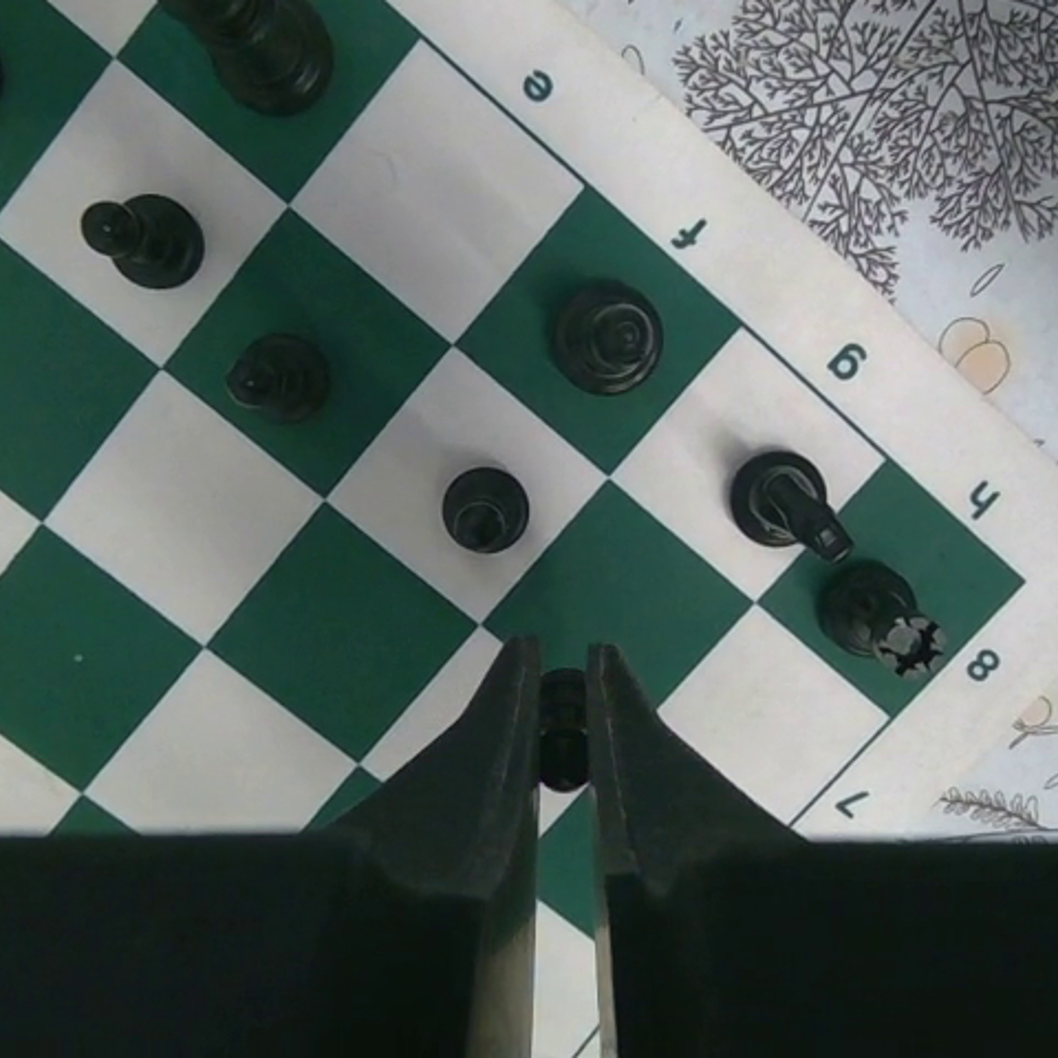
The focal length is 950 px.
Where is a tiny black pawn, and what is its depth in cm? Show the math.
Position in the image: (609, 329)
Edges: (608, 283), (608, 393)
Size in pixels = 393 - 283 = 110 px
Real size ≈ 1.9 cm
Distance = focal length · real size / size in pixels = 950 · 1.9 / 110 = 16.4 cm
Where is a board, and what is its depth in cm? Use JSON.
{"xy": [56, 600], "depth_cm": 17.6}
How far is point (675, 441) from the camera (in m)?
0.176
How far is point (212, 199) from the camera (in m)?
0.164
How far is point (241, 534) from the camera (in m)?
0.175
